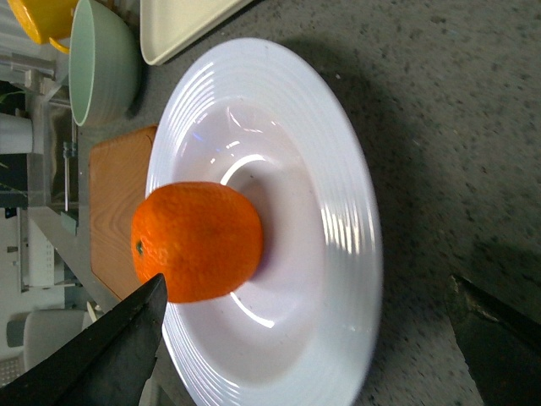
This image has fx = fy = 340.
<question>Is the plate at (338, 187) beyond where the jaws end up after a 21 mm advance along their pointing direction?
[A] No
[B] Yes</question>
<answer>[B] Yes</answer>
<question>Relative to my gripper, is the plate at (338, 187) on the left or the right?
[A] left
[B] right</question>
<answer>[B] right</answer>
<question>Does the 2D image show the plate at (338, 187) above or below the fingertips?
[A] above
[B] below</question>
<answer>[A] above</answer>
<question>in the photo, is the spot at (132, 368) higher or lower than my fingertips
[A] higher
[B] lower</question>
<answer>[B] lower</answer>
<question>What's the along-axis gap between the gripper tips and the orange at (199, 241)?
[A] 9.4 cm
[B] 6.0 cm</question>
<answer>[B] 6.0 cm</answer>
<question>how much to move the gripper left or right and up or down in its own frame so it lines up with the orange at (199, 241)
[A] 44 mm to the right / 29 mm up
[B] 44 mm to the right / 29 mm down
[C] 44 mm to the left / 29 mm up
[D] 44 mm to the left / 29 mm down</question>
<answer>[D] 44 mm to the left / 29 mm down</answer>
